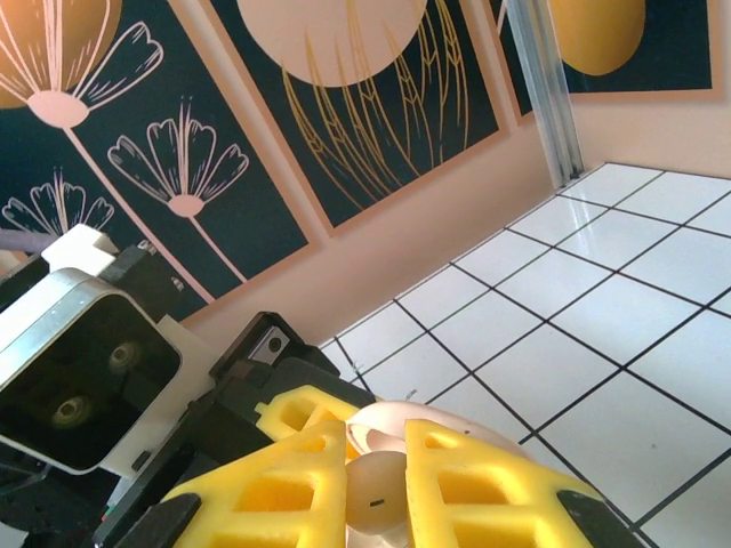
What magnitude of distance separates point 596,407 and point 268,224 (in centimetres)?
46.0

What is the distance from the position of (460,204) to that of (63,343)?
0.677m

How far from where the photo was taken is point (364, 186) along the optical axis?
0.668 metres

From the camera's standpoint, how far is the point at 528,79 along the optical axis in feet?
2.272

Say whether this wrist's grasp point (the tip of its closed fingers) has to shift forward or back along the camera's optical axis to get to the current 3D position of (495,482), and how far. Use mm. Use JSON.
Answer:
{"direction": "back", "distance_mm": 23}

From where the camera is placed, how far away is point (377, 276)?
2.359 ft

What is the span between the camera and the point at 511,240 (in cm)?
64.6

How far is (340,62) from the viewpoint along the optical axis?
600 millimetres

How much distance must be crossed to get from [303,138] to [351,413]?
540 mm

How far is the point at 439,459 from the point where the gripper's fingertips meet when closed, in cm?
2.4

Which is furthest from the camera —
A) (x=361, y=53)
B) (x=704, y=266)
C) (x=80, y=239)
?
(x=361, y=53)

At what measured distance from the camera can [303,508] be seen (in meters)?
0.069

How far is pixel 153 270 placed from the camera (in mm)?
137

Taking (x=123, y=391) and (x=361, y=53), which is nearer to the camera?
(x=123, y=391)

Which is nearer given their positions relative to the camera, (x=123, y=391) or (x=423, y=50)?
(x=123, y=391)

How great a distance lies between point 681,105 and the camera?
54.5cm

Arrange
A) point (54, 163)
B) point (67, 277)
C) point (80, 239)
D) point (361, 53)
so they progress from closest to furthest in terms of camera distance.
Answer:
1. point (67, 277)
2. point (80, 239)
3. point (54, 163)
4. point (361, 53)

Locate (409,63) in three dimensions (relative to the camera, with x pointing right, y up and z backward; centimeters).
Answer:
(6.2, 30.3, -63.1)

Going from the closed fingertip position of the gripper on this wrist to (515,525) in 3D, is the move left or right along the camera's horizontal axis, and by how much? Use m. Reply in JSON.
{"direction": "right", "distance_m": 0.017}

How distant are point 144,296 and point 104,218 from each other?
50.9cm

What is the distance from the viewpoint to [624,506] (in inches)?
12.27

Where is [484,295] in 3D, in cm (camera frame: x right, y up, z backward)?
(15.1, -2.1, -57.0)

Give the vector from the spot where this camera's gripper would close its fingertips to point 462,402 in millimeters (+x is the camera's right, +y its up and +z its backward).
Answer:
(94, -89, -356)

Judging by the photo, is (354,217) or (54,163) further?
(354,217)

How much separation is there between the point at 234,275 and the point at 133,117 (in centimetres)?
23.7

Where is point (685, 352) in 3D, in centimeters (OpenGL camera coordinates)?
(27.6, -6.3, -38.5)

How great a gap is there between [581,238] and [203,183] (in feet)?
1.627
